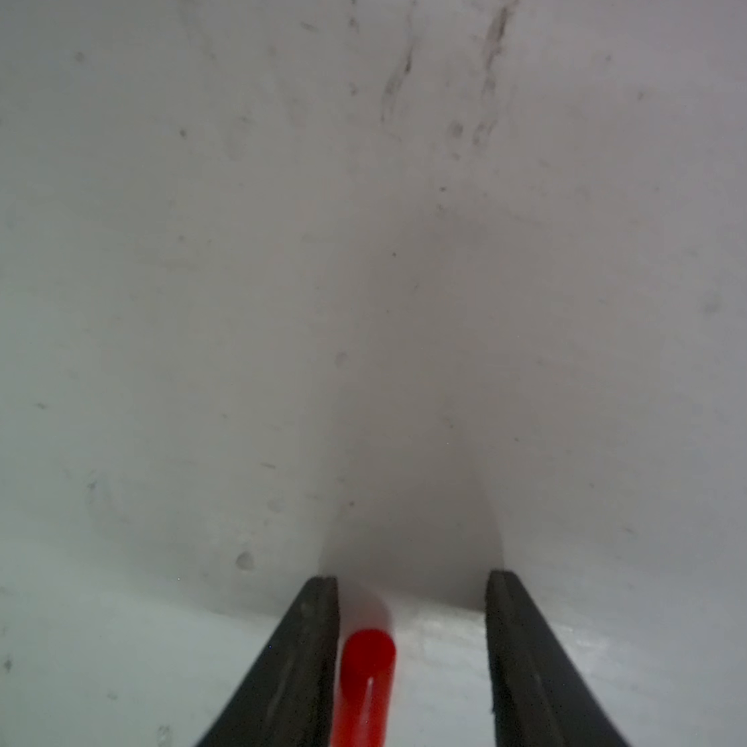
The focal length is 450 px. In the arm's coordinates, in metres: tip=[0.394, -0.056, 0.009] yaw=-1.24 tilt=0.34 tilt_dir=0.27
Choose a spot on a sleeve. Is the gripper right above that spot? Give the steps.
Sleeve: at (367, 673)
Where the gripper would land: (417, 592)
Gap right in the picture ≈ -0.010 m
Gap up in the picture ≈ -0.014 m
Picture right, in the arm's axes = (cos(yaw), sin(yaw)) = (cos(-1.24), sin(-1.24)) = (0.325, -0.946)
Picture up, in the arm's axes = (-sin(yaw), cos(yaw)) = (0.946, 0.325)
Move = gap right × picture right + gap up × picture up = -0.010 × (0.325, -0.946) + (-0.014) × (0.946, 0.325) = (-0.016, 0.005) m
New position = tip + move = (0.394, -0.056) + (-0.016, 0.005) = (0.378, -0.051) m
Distance to move = √((-0.016)² + 0.005²) = 0.017 m
Lined up (within 0.02 m)? 0.017 < 0.02, so yes
